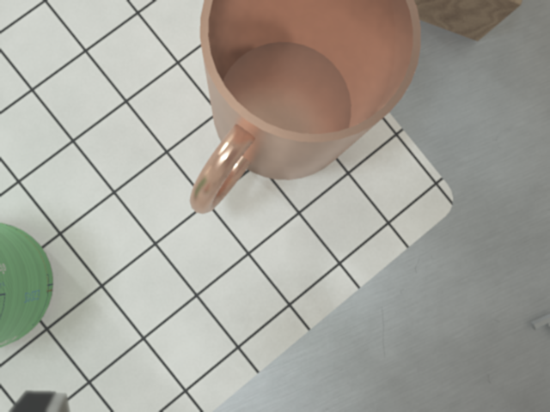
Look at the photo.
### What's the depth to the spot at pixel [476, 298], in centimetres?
Maybe 31.2 cm.

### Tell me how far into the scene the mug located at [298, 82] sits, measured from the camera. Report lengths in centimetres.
I'd say 30.9 cm.

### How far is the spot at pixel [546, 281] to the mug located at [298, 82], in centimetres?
Straight line: 18.3 cm.

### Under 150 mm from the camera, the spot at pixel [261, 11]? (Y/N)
N.

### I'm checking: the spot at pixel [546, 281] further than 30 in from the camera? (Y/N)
N.

